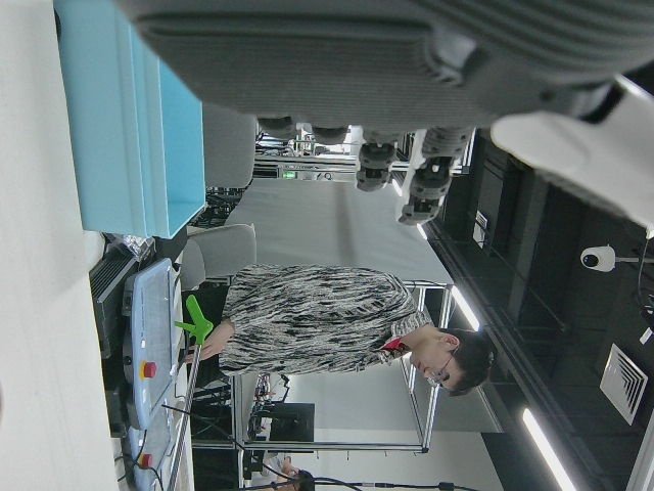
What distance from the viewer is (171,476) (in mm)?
1262

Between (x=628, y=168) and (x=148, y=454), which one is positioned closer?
(x=628, y=168)

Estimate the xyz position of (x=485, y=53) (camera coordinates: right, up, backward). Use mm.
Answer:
(25, 30, -76)

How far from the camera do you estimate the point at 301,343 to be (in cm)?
173.2

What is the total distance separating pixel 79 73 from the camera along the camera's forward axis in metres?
0.61

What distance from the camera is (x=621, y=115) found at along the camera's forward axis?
13.2 centimetres

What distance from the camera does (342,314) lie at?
1.77 metres

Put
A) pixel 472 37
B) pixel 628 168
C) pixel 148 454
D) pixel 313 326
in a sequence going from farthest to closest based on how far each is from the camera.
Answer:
pixel 313 326 → pixel 148 454 → pixel 628 168 → pixel 472 37

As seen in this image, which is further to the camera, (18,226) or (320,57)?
(18,226)

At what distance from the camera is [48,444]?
60.4cm

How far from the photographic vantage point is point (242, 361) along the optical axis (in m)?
1.69

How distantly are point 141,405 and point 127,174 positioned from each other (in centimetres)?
46.5

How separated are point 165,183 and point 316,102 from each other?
608 millimetres

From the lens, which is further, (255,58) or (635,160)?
(635,160)

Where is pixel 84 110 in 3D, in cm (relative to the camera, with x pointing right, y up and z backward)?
(-32.5, 17.6, -62.7)

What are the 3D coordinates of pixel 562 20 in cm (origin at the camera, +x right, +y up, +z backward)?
(3.3, 3.1, -6.6)

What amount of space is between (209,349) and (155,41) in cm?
164.5

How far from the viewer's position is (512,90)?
8.1cm

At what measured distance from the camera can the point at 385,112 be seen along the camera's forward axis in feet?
0.33

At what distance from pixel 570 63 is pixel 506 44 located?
0.034 feet

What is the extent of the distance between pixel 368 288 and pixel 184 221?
3.751 feet

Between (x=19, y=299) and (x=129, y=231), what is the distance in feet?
0.57

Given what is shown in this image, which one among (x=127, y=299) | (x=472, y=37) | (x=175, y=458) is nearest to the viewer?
(x=472, y=37)
